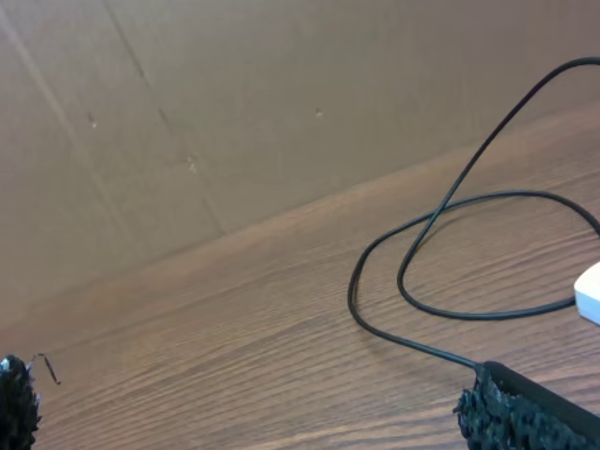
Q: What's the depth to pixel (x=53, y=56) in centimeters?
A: 55.5 cm
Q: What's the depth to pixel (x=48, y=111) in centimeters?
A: 58.5 cm
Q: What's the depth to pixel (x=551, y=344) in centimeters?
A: 30.2 cm
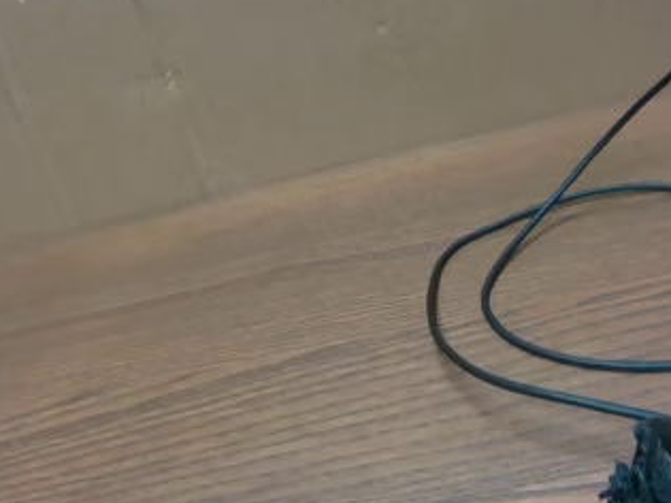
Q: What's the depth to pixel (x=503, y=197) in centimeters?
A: 51.2 cm
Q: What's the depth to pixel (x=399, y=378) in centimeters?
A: 37.8 cm
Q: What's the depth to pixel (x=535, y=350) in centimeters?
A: 36.6 cm
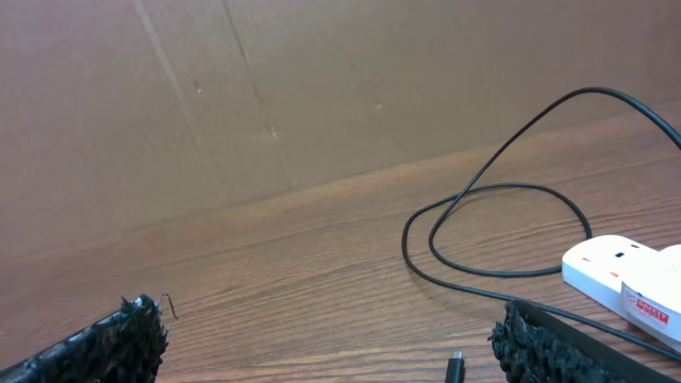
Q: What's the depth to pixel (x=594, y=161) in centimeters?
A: 45.5 cm
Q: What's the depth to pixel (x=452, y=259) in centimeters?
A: 37.1 cm
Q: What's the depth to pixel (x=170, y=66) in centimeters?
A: 58.5 cm
